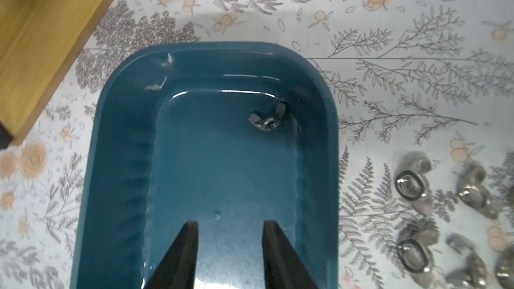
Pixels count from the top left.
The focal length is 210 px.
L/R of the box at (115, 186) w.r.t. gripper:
Left
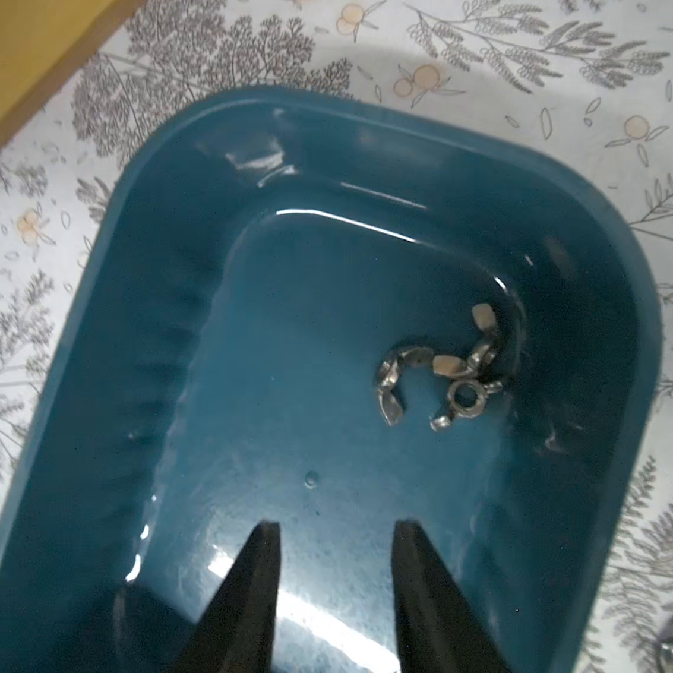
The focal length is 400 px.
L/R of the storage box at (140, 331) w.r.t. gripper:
Left
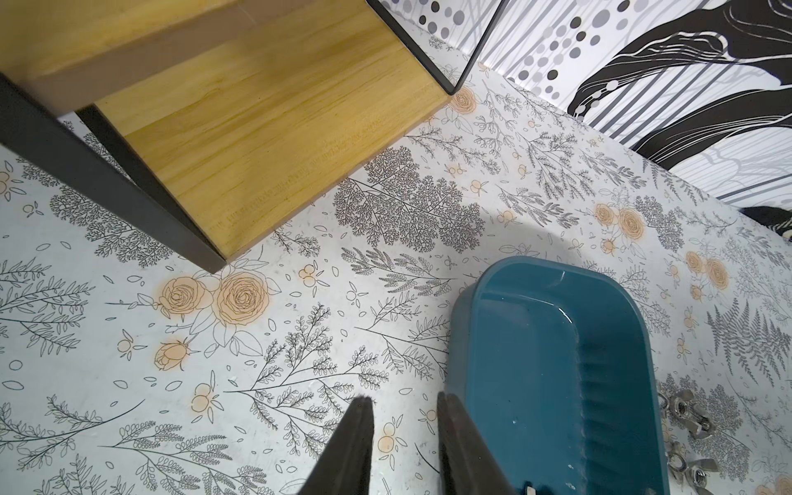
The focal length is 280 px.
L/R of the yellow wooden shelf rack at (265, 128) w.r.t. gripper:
Left
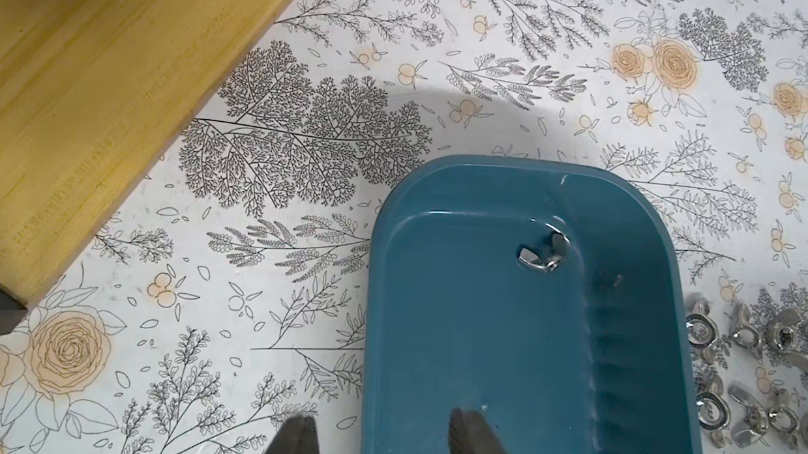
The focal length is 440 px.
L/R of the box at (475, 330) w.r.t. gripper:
Right
